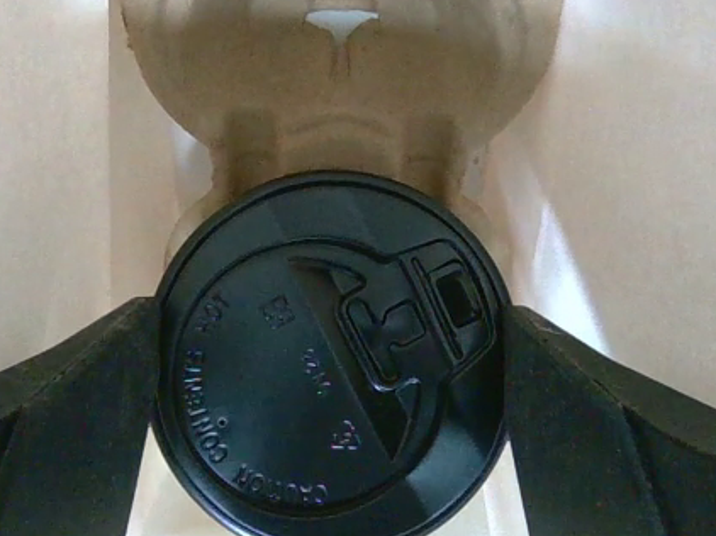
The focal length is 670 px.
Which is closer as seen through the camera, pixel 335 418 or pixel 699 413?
pixel 699 413

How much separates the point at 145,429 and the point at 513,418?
0.073 m

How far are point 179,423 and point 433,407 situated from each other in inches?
2.02

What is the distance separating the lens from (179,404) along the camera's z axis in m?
0.135

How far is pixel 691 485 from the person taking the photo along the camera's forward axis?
0.228ft

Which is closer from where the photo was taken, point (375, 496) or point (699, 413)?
point (699, 413)

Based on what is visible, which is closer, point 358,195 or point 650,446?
point 650,446

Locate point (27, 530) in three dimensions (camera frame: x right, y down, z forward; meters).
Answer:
(-0.041, 0.033, 0.084)

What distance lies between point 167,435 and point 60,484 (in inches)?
1.67

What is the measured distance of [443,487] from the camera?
0.137 metres

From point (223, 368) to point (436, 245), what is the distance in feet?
0.163

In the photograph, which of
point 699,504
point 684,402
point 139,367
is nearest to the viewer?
point 699,504

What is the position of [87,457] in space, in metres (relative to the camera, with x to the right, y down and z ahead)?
(-0.041, 0.029, 0.103)

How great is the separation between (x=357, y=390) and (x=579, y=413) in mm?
49

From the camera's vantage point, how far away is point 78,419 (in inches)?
3.89

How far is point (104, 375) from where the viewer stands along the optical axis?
0.109m

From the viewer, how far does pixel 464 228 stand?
5.35 inches

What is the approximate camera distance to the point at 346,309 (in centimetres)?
13.7

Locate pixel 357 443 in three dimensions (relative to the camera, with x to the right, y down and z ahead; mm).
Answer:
(0, 35, 136)

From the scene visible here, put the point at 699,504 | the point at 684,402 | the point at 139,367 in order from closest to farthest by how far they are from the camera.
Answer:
1. the point at 699,504
2. the point at 684,402
3. the point at 139,367

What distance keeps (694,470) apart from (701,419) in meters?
0.017

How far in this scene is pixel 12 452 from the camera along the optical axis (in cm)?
7.9

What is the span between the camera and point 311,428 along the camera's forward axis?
13.6 cm
